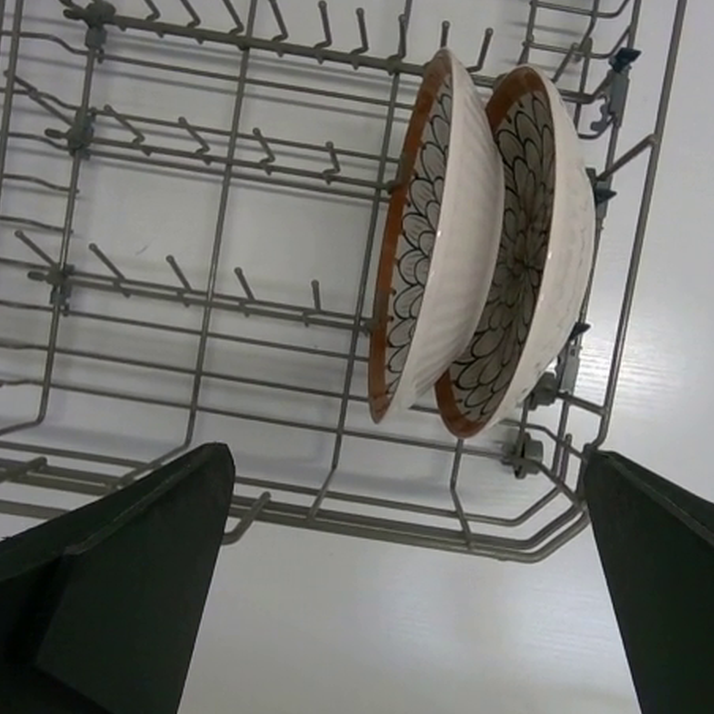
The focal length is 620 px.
How distant is the dish rack at (149, 169) from the gripper fingertips? Tell me briefly. 41.4 cm away.
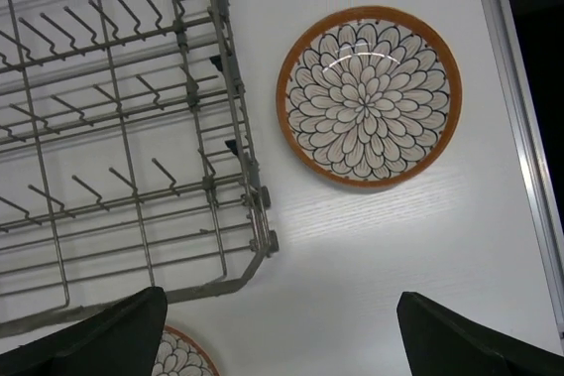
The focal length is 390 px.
How distant is the cream petal plate at (370, 85) from the gripper fingertips? Tell me briefly. 39.4 cm away.
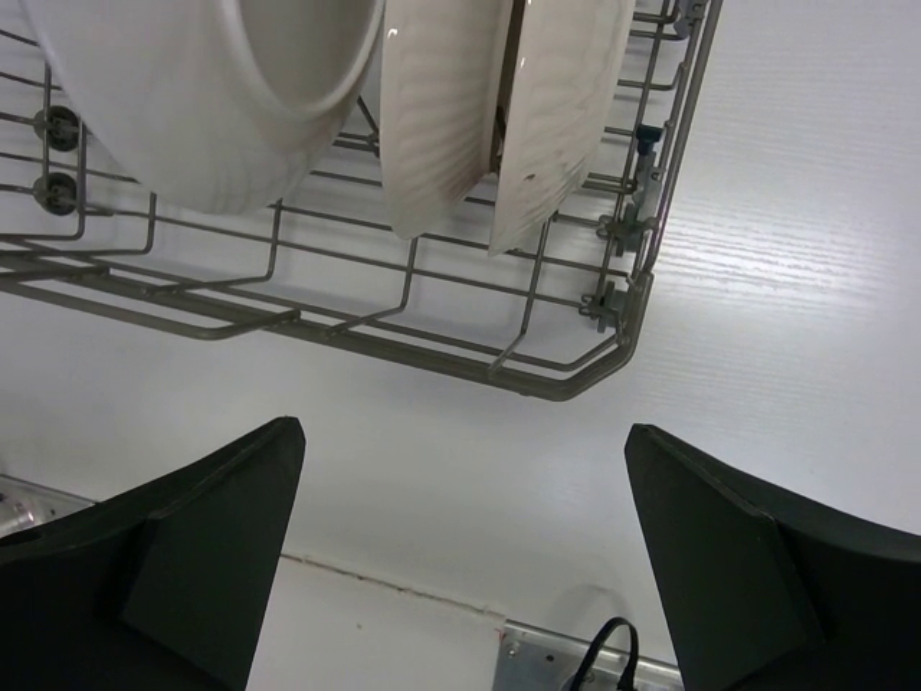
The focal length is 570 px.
How distant is the cream petal plate at (442, 43) from the gripper fingertips? Tell me briefly. 14.4 cm away.
